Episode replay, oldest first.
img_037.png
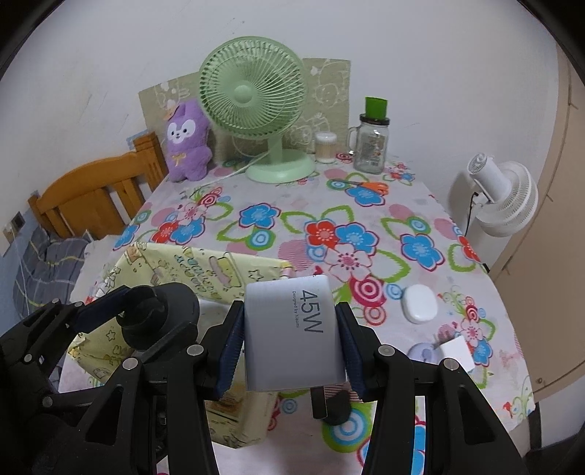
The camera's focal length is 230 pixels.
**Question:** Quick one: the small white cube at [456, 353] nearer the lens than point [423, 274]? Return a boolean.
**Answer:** True

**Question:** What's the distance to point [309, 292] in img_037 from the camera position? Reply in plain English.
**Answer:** I'd say 109 millimetres.

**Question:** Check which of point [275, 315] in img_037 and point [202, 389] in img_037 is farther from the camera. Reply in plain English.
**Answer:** Point [275, 315] in img_037 is further away.

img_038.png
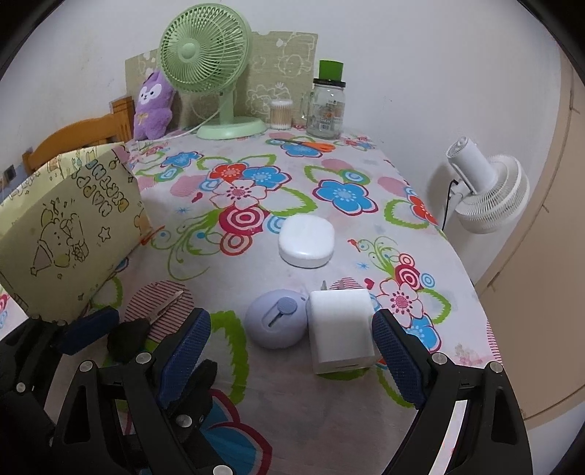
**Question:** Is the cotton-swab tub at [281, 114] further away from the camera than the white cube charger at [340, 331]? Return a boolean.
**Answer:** True

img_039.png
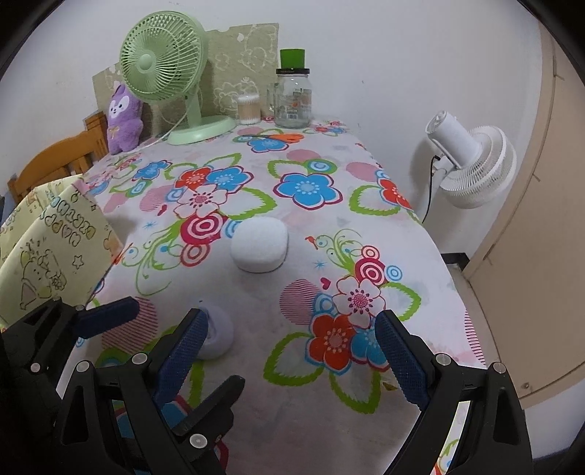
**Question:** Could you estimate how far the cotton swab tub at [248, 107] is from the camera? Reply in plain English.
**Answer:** About 455 millimetres.

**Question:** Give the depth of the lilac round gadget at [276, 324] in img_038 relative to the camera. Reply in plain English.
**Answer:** 131 millimetres from the camera.

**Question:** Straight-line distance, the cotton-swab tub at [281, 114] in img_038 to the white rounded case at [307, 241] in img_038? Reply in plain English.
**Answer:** Roughly 443 millimetres in a straight line.

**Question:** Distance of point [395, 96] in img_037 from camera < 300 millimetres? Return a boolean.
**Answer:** False

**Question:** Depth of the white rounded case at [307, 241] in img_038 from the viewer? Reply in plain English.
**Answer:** Roughly 177 millimetres from the viewpoint.

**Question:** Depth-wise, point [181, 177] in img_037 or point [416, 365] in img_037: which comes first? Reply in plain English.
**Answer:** That would be point [416, 365] in img_037.

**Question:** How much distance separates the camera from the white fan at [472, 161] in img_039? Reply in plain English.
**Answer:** I'd say 413 millimetres.

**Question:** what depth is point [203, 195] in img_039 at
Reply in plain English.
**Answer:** It's roughly 259 millimetres from the lens.

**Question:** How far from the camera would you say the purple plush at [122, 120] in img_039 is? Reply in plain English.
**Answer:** 395 millimetres.

